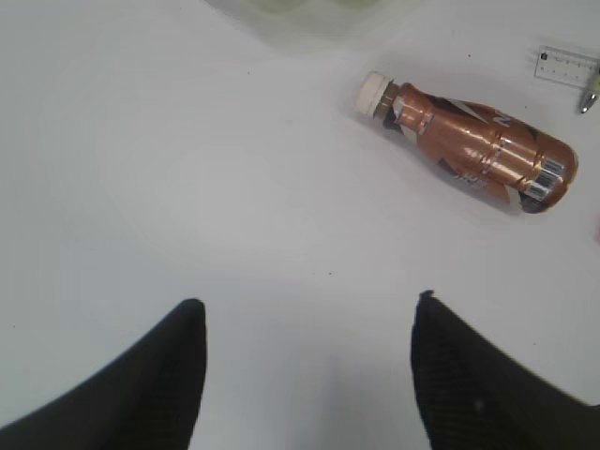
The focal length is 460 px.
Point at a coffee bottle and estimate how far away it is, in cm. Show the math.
Pixel: (478, 151)
Endpoints: (361, 86), (567, 189)
Span in the image = √((567 - 361)² + (189 - 86)²) = 230 px
True span ≈ 16.4 cm
Distance from the camera = focal length · true span / span in the image = 460 · 16.4 / 230 = 32.8 cm
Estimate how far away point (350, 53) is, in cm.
39.4
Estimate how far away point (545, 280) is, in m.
0.37
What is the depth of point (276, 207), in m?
0.38
